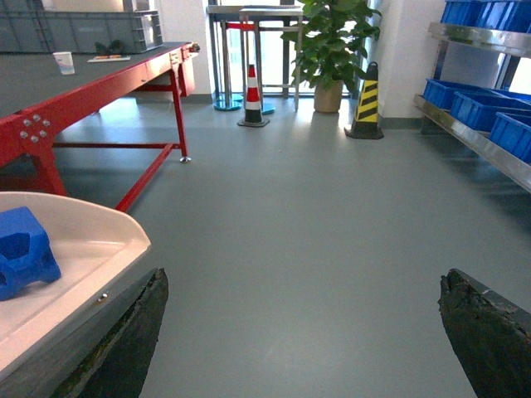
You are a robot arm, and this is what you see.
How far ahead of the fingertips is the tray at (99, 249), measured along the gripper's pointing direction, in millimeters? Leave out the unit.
169
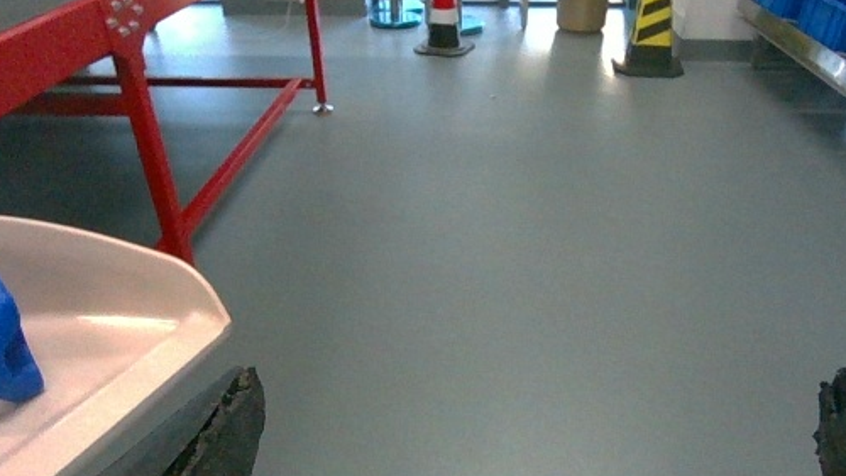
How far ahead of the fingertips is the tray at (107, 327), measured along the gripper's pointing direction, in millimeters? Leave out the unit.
163
